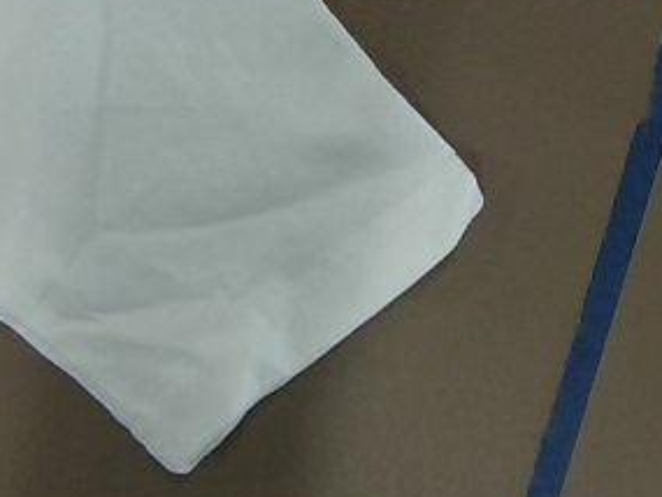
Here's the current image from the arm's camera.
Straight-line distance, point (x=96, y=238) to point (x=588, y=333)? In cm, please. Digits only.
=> 14.8
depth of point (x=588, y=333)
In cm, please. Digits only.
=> 31.9
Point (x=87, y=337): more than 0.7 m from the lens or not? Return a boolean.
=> false
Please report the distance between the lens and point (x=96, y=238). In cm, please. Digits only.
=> 32.7
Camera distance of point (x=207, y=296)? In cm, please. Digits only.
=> 32.5
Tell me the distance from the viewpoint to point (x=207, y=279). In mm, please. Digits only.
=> 325
